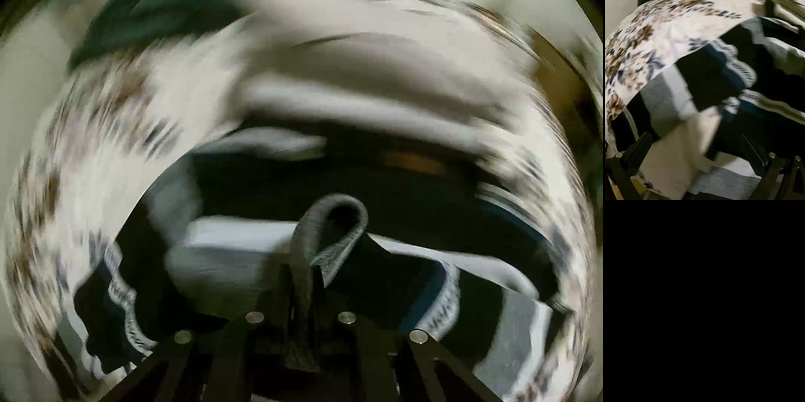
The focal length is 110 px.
Along the camera's viewing axis, the floral bedspread at 639,54 is 268 mm out.
The camera's distance to point 751,183 comes out to 128 mm.
The Euclidean distance from point 708,21 to the floral bedspread at 639,54 measures 242 mm.
Measured point to point, point 687,133 and point 640,54 are 279 mm apart.
The camera's distance to point 648,172 comes out to 173 mm.
The camera depth at point 708,21 is 269 mm.
The camera is separated from point 640,54 by 266 mm.
From point 637,81 to point 670,115 it is 141 mm.
